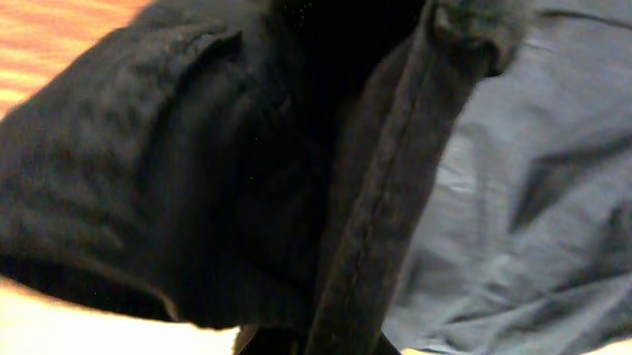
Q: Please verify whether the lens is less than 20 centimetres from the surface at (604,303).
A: No
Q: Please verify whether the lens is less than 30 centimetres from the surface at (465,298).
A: Yes
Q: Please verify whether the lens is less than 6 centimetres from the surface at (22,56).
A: No
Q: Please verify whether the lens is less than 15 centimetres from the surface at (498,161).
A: No
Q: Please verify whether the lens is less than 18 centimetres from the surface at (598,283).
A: No
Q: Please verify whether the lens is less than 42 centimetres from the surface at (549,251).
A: Yes
